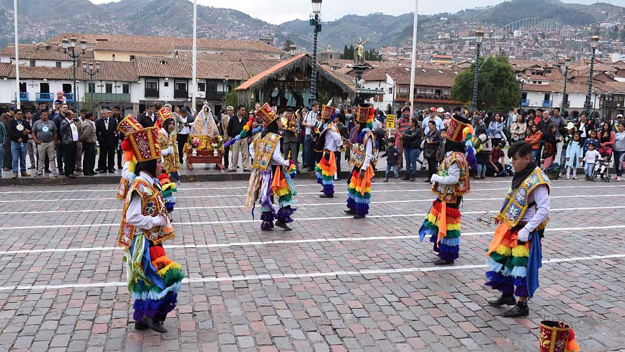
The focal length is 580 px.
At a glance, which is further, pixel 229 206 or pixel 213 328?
pixel 229 206

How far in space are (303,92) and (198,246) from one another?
74.6 ft

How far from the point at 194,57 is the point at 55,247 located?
1920cm

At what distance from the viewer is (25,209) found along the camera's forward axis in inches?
452

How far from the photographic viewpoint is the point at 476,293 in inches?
275

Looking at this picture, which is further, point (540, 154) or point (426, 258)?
point (540, 154)

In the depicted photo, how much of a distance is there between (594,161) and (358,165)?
32.7 ft

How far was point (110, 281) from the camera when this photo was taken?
23.3 ft

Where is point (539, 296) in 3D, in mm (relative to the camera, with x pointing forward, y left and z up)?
(6945, -2721, -1442)

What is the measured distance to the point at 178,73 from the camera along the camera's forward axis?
6956cm

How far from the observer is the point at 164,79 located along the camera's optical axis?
2744 inches

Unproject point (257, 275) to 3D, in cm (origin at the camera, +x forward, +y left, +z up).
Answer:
(742, 71, -127)

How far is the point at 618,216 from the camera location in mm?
11766

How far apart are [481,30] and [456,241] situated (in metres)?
18.0

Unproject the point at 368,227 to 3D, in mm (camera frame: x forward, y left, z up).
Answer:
(10250, -997, -901)

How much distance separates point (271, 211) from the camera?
9.73m

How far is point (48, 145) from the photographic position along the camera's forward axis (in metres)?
15.3

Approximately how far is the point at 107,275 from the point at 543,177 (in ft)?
17.4

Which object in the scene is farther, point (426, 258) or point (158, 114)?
point (158, 114)

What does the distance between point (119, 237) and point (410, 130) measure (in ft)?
38.1

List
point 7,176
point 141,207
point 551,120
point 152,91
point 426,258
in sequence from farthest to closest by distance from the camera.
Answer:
point 152,91, point 551,120, point 7,176, point 426,258, point 141,207

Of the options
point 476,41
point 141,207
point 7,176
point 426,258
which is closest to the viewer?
point 141,207

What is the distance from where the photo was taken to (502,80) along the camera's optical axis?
2859 inches
